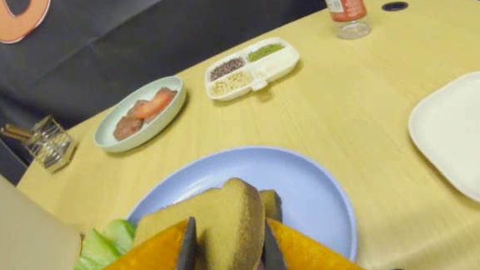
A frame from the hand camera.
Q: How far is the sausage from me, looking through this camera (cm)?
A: 46.0 centimeters
